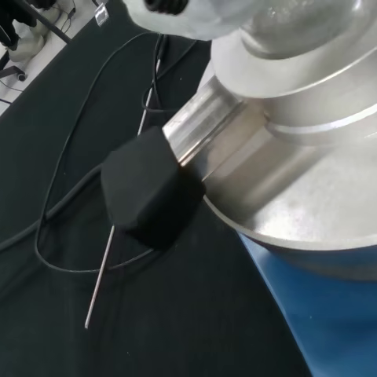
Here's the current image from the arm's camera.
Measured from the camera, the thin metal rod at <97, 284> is 336 mm away.
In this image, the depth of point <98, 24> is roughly 584 mm.
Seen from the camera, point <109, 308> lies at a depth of 319 mm.
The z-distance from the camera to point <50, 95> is 571 mm.
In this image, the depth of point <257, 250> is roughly 194 mm.
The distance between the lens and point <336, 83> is 127 mm.
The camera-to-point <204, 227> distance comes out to 299 mm.
